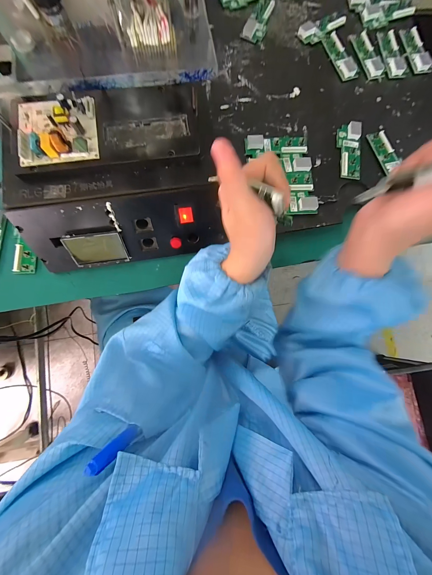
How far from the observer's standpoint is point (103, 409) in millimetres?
212

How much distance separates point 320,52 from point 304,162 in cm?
24.7

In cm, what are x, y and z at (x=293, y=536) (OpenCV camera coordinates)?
(5.2, 16.8, 14.9)

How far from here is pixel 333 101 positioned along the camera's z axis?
1.274ft

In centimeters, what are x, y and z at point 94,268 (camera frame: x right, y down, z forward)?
(-18.4, -2.8, 33.4)

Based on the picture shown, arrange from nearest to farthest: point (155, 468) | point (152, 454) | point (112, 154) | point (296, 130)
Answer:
point (155, 468) < point (152, 454) < point (112, 154) < point (296, 130)

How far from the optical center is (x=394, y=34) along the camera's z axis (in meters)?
0.415

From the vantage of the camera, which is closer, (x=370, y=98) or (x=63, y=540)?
(x=63, y=540)

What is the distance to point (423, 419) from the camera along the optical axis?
2.940 ft

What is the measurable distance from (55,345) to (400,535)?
119.8cm

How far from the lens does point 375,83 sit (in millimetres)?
402

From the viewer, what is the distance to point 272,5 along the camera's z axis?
1.359 ft

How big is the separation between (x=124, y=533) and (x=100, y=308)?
1.441 feet

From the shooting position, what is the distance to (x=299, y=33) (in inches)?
15.93

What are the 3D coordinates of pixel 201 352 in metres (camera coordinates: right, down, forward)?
(-0.018, 0.080, 0.272)

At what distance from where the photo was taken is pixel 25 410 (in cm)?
96.5

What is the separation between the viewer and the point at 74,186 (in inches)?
10.55

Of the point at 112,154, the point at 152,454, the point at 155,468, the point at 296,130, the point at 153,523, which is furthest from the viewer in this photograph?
the point at 296,130

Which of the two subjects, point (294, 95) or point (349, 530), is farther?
point (294, 95)

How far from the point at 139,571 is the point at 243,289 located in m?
0.199

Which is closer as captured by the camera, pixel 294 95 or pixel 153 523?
pixel 153 523

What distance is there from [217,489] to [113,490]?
7.6cm

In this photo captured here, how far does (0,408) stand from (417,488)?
4.232 feet
